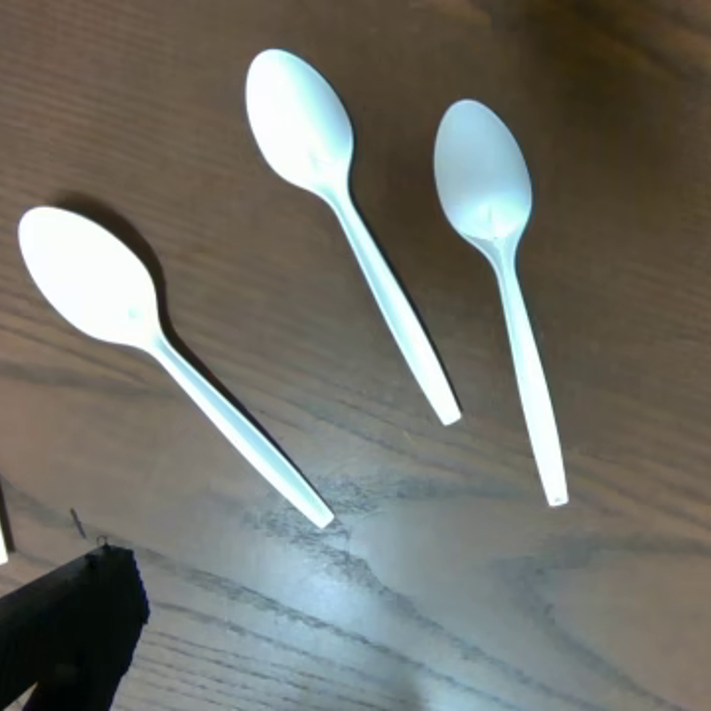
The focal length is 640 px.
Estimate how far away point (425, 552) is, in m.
0.27
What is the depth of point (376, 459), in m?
0.27
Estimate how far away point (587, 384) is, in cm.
26.4
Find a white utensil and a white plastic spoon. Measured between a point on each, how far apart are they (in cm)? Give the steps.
White utensil: at (303, 135), depth: about 25.6 cm
White plastic spoon: at (87, 273), depth: about 25.6 cm
Gap across the image: about 10.3 cm
Depth gap = 25.6 - 25.6 = 0.0 cm
Straight-line distance = sqrt(gap across the image^2 + depth gap^2) = sqrt(10.3^2 + 0.0^2) = 10.3 cm
